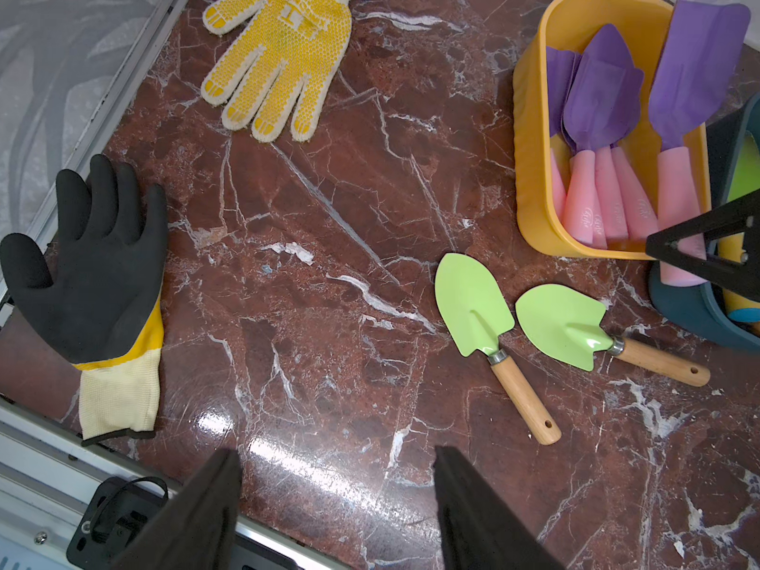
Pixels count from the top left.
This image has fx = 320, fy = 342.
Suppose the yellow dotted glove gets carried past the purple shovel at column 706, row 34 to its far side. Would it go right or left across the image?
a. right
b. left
a. right
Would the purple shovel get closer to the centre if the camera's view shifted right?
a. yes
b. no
a. yes
